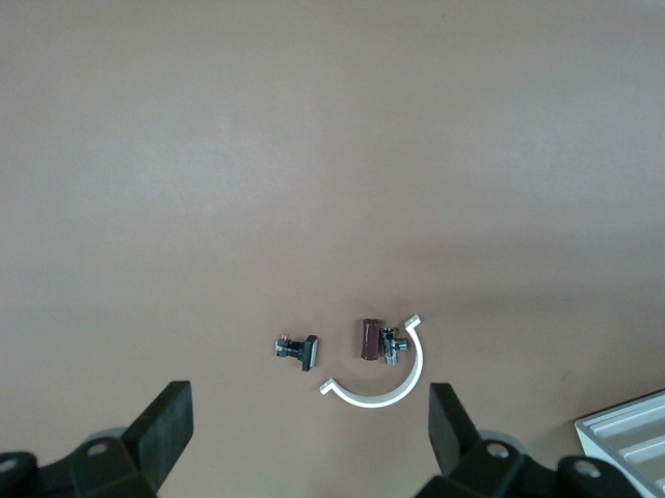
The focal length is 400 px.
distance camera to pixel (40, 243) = 643 mm
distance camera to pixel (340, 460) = 687 mm
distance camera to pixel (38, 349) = 667 mm
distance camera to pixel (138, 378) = 672 mm
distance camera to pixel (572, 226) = 630 mm
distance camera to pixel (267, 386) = 671 mm
